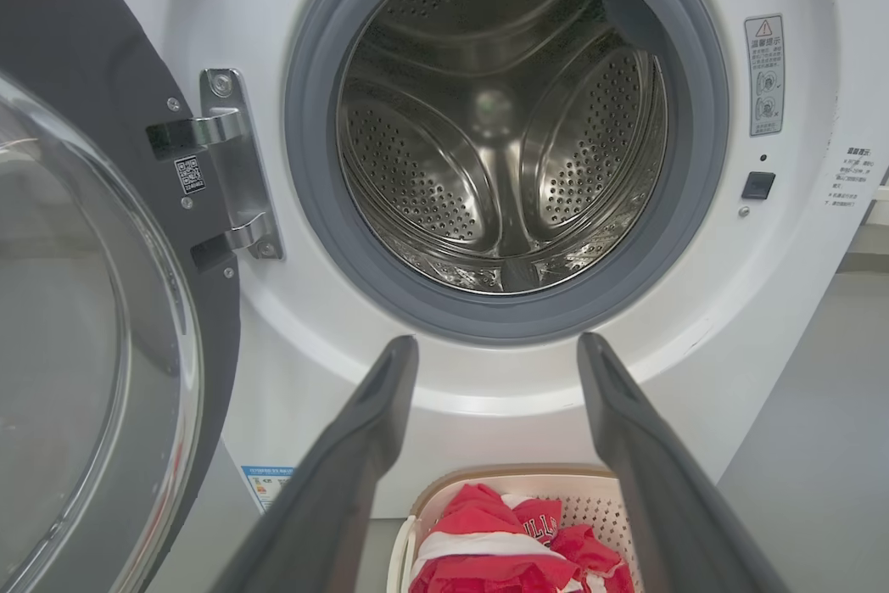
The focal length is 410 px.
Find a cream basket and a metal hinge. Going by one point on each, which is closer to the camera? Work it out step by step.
Cream basket: at (601, 492), depth ≈ 50.4 cm
Metal hinge: at (238, 164), depth ≈ 30.2 cm
Depths: 30.2 < 50.4
Answer: metal hinge
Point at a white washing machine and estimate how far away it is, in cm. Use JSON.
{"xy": [809, 261], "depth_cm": 36.2}
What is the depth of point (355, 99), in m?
0.64
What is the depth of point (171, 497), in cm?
20.1
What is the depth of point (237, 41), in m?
0.27
